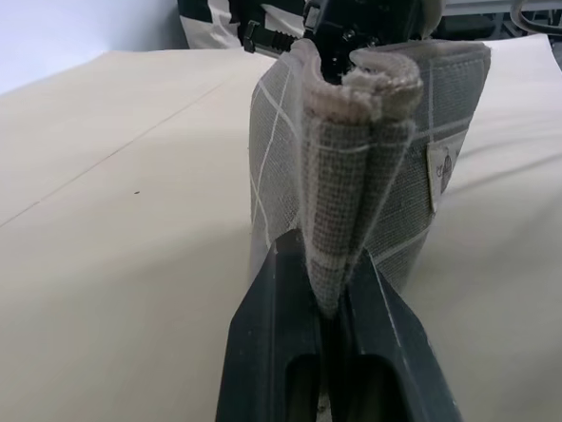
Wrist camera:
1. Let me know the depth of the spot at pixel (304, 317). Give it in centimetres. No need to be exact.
~6 cm
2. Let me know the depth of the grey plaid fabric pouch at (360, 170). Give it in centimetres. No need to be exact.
~6 cm
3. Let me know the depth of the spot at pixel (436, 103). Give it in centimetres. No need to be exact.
~13 cm
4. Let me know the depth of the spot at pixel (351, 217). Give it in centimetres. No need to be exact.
~6 cm
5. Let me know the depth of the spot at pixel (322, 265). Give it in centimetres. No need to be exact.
~6 cm
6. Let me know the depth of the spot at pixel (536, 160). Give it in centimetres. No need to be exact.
~29 cm
